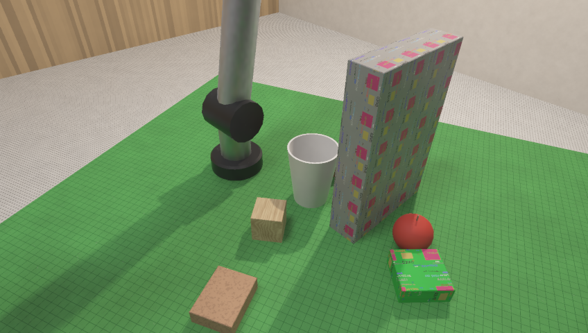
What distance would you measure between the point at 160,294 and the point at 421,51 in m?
0.48

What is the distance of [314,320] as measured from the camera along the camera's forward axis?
1.613 feet

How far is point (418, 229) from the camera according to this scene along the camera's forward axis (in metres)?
0.55

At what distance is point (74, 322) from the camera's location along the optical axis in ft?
1.58

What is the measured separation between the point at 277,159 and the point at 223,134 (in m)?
0.14

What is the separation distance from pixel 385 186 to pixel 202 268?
303mm

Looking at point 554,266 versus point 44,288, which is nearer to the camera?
point 44,288

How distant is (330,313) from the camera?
1.643 ft

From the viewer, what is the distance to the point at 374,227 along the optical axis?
24.66 inches

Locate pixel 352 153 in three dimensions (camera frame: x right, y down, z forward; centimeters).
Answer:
(8.0, -1.8, 51.0)

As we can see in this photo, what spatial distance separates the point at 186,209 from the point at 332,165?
26.5 centimetres

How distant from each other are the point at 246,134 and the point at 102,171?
305 mm

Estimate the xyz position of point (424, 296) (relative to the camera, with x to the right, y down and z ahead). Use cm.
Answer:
(17.8, 17.7, 50.7)

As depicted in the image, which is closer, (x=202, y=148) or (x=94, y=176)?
(x=94, y=176)

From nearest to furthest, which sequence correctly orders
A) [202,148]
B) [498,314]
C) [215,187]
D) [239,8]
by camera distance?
1. [498,314]
2. [239,8]
3. [215,187]
4. [202,148]

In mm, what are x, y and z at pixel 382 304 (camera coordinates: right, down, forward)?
(121, 190, 512)

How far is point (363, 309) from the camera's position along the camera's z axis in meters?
0.51

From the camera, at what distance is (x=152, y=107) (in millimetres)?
2397

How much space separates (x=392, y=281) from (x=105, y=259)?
0.43 metres

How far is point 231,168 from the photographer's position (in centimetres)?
69.3

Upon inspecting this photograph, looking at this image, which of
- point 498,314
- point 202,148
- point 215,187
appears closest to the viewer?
point 498,314

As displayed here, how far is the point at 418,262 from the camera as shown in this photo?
1.755 ft
